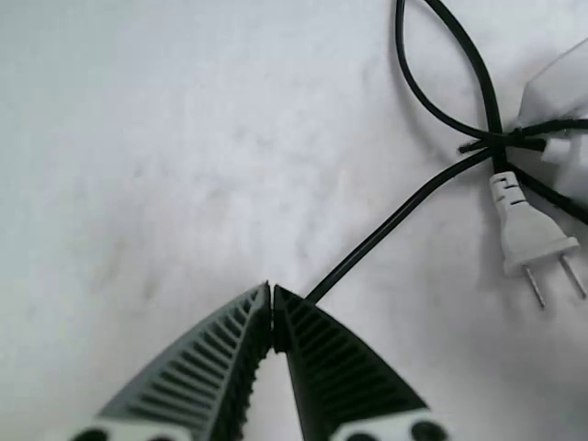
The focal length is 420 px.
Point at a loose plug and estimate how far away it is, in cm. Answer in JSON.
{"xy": [528, 241], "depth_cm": 13.2}
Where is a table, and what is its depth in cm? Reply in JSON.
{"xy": [139, 139], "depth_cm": 17.8}
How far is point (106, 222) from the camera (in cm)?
17.0
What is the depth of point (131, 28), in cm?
19.6
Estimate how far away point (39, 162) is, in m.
0.184
